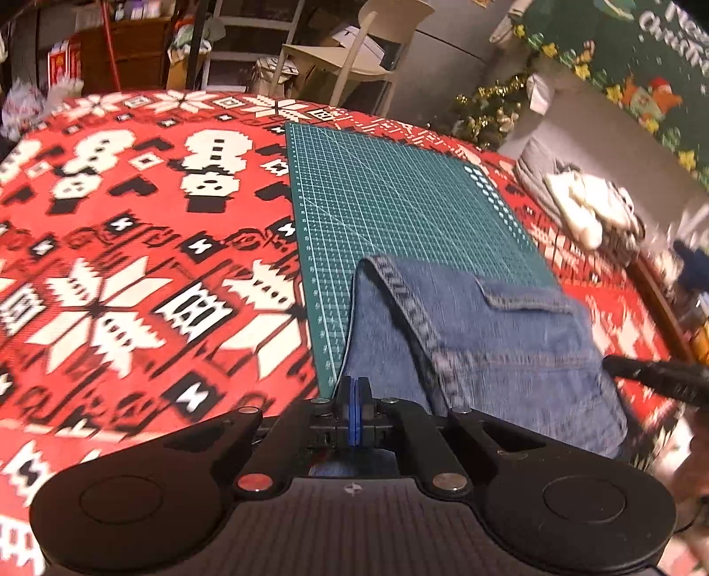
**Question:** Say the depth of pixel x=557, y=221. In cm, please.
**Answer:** around 43.7cm

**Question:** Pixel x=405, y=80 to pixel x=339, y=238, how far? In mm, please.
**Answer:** around 1575mm

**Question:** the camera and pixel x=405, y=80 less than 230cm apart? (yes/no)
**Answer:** yes

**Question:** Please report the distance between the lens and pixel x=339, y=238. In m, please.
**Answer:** around 0.250m

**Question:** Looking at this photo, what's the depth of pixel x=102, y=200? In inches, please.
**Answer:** around 7.7in

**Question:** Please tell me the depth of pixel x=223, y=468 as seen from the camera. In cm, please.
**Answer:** around 6.5cm

